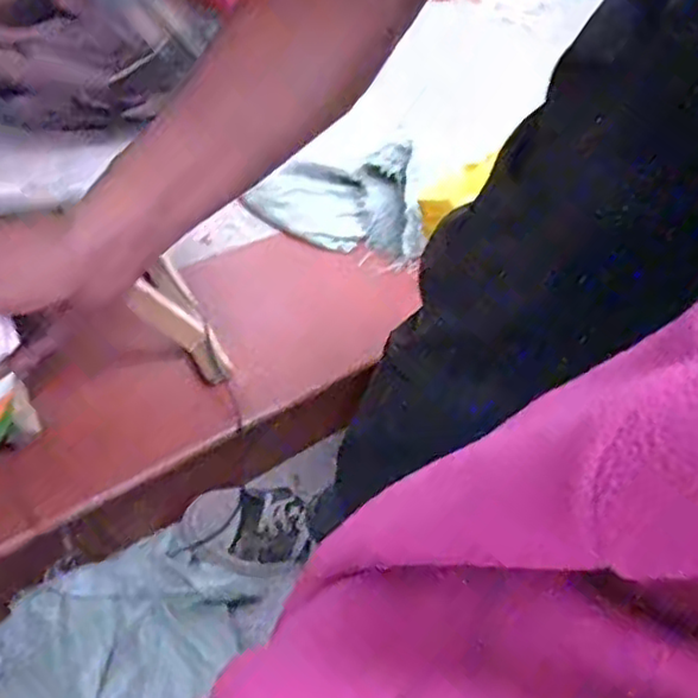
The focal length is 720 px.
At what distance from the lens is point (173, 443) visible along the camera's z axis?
2.684 ft

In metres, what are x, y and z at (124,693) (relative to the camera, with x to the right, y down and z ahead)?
(-0.199, 0.305, 0.639)

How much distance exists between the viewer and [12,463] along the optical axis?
0.727 meters

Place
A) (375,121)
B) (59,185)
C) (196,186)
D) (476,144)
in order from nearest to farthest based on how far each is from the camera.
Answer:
(196,186) < (59,185) < (476,144) < (375,121)

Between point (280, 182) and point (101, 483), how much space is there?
0.530m

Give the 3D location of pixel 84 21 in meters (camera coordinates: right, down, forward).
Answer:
(-0.194, -0.241, 0.533)

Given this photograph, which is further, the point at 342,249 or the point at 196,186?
the point at 342,249

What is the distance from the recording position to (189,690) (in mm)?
623

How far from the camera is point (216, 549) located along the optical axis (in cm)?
81.1

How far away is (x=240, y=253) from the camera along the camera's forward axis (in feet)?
3.568

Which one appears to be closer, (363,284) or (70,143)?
(70,143)

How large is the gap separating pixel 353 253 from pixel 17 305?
67.8 centimetres

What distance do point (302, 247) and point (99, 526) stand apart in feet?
1.611

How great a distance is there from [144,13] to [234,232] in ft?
1.765

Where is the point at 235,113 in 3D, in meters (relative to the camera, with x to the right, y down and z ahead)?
(-0.067, -0.139, 0.427)

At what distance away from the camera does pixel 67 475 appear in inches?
29.86

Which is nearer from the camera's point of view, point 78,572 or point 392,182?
point 78,572

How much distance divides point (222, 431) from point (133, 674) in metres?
0.278

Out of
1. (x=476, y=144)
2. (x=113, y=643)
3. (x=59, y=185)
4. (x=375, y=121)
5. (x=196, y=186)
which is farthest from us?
(x=375, y=121)

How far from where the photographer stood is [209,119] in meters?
0.428

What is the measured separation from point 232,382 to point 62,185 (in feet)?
1.073

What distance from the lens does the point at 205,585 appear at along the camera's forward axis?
0.701 metres

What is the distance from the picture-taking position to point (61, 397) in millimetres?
764
